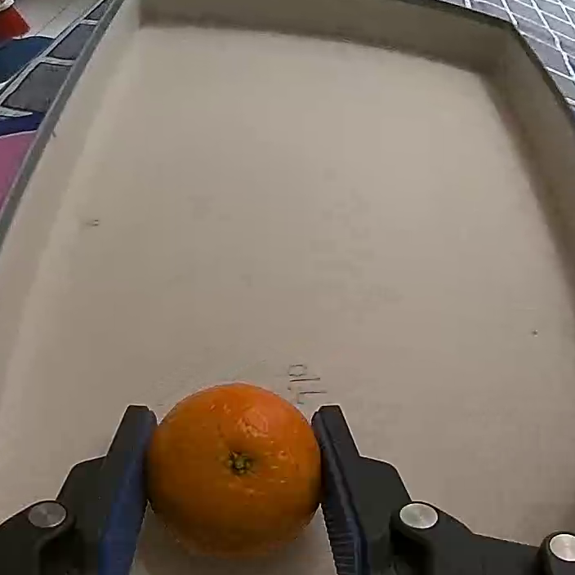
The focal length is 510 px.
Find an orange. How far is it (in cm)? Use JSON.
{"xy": [235, 456], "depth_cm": 9.2}
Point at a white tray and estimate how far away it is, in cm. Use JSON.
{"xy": [317, 190], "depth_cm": 18.0}
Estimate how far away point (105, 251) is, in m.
0.16
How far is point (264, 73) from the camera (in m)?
0.22
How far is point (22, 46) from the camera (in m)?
1.04
